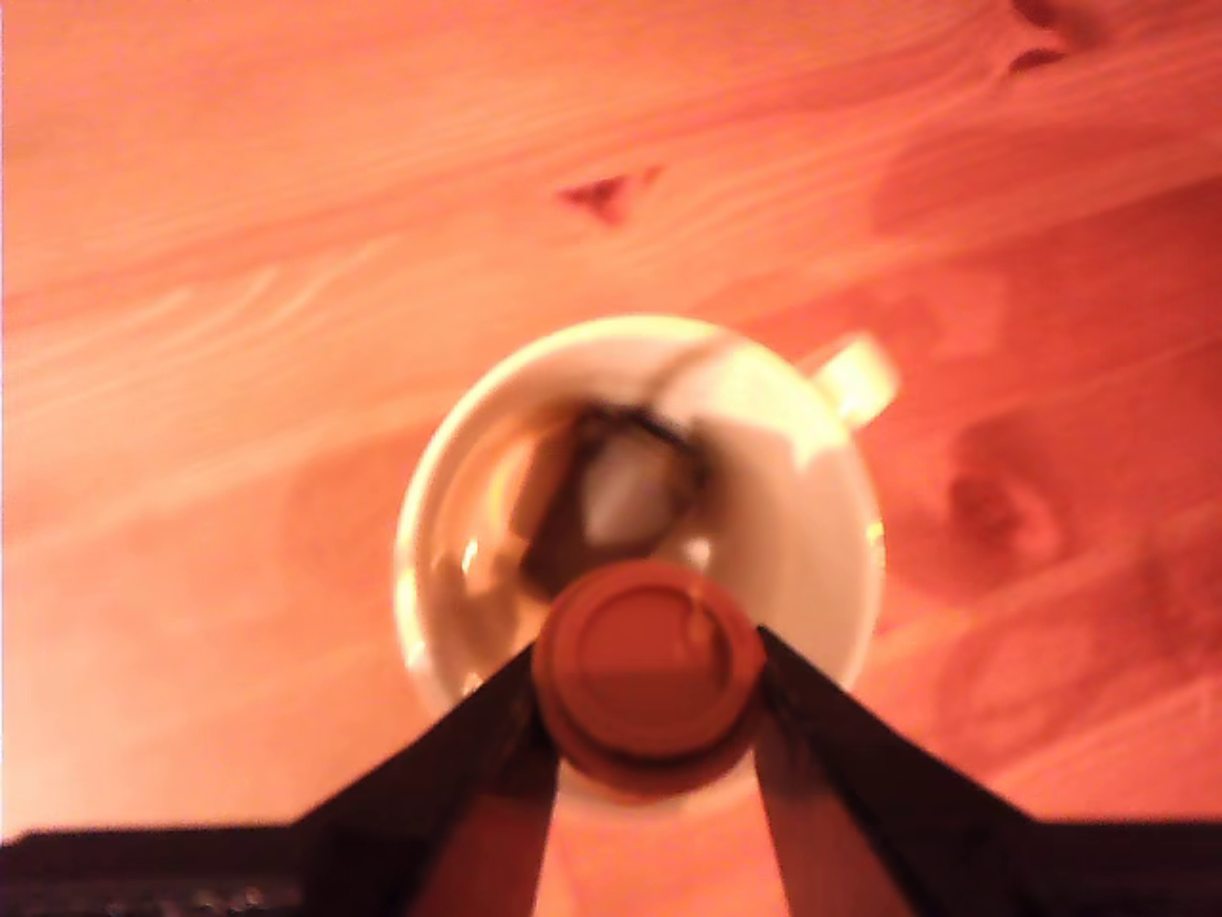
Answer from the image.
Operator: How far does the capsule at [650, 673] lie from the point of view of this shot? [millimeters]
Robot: 105 mm.
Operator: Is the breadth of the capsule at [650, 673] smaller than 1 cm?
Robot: No.
